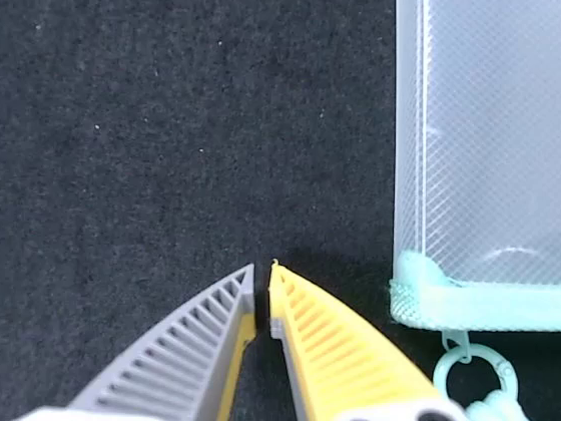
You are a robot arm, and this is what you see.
Q: Tell me the distance from the camera to the pouch at pixel (x=504, y=122). In cm, please. Just the number.
A: 13.7
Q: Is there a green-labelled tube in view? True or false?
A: false
